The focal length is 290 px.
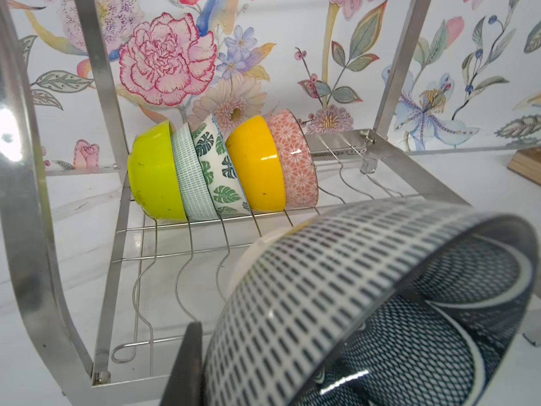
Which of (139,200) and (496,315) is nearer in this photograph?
(496,315)

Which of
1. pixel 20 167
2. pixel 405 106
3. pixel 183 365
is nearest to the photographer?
pixel 183 365

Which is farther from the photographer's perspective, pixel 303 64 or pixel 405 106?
pixel 405 106

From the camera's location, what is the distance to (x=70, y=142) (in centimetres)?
45.0

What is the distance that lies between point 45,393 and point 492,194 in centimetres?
59.3

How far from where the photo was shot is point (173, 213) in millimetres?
293

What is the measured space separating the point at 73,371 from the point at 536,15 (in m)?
0.744

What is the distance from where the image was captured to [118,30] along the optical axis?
38.0 cm

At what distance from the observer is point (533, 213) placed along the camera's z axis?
18.21 inches

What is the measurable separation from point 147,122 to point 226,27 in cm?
19.7

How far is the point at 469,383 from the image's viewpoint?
4.98 inches

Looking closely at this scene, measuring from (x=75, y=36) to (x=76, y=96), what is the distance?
0.089m

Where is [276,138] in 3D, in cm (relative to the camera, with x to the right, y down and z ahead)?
(0.4, -6.6, 31.0)

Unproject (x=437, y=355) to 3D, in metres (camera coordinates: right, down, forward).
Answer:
(0.062, 0.054, 0.130)

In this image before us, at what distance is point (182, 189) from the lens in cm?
28.1

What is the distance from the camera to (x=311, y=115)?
537 mm

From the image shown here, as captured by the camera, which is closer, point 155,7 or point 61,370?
point 61,370

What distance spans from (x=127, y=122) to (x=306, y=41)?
32.4cm

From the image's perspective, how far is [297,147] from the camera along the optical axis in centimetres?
30.3

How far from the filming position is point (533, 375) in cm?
29.4

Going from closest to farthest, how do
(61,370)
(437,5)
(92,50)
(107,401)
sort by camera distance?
(61,370), (107,401), (92,50), (437,5)

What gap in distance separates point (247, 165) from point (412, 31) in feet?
0.875

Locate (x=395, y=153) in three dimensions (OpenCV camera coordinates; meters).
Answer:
(0.166, -0.066, 0.431)
